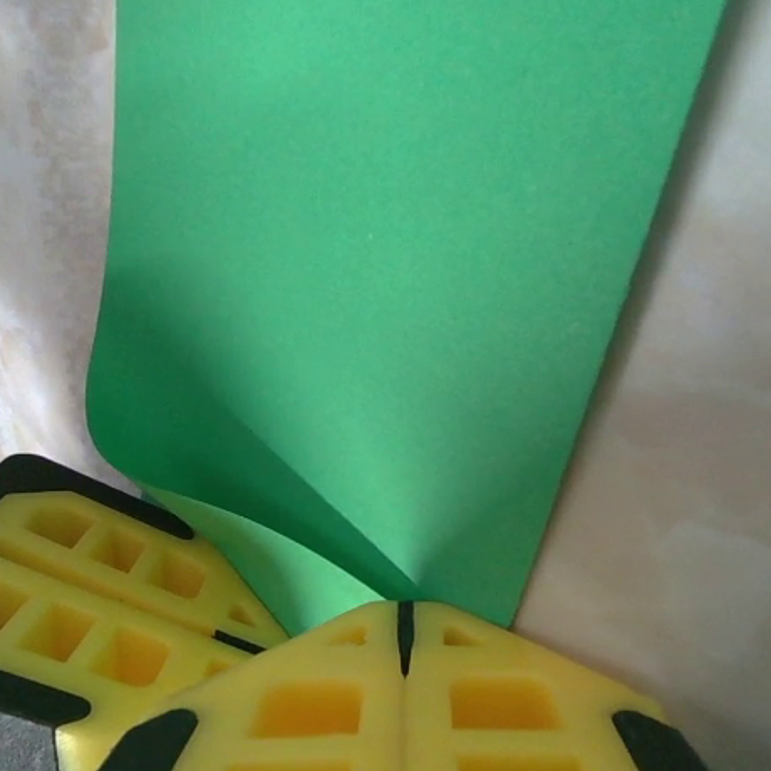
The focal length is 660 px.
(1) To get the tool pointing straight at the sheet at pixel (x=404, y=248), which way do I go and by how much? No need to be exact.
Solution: 0 centimeters left and 5 centimeters up
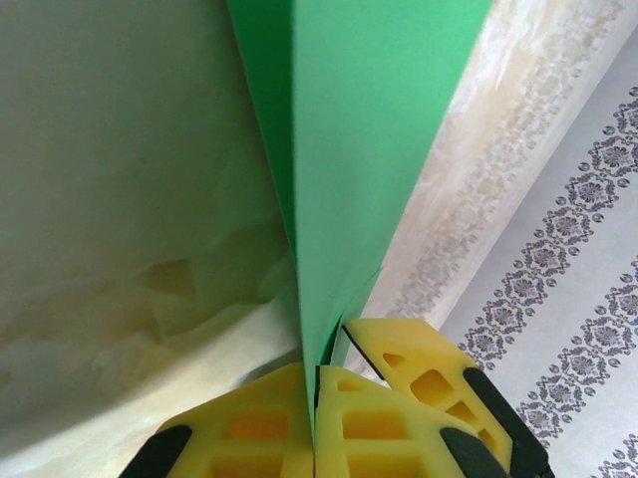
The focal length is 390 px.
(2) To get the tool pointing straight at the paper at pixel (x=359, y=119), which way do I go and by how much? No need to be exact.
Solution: 1 centimeter right and 6 centimeters up
